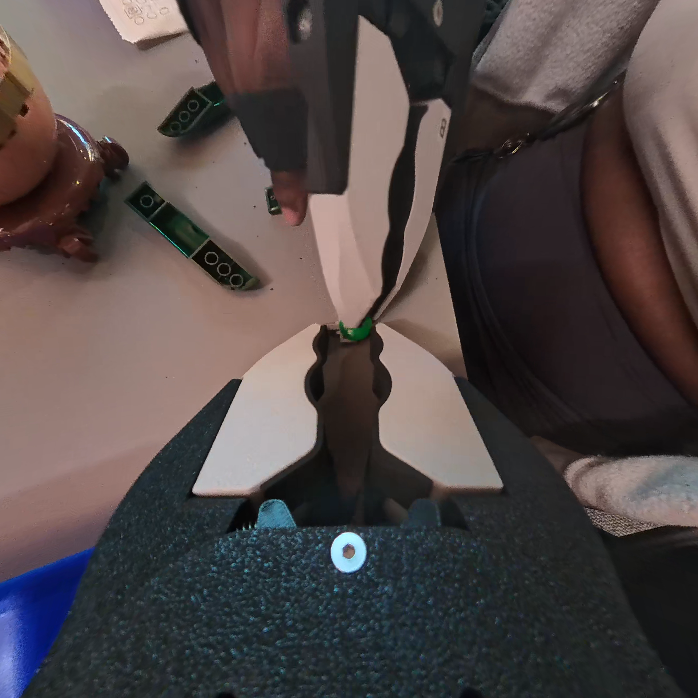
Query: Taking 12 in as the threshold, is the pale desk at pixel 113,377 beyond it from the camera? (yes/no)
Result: no
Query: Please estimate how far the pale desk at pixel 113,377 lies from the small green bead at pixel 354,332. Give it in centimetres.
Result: 11.7 cm
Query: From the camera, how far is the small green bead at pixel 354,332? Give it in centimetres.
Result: 13.9 cm
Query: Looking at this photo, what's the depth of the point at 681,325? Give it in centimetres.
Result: 16.9 cm
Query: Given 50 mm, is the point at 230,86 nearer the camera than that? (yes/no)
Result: no
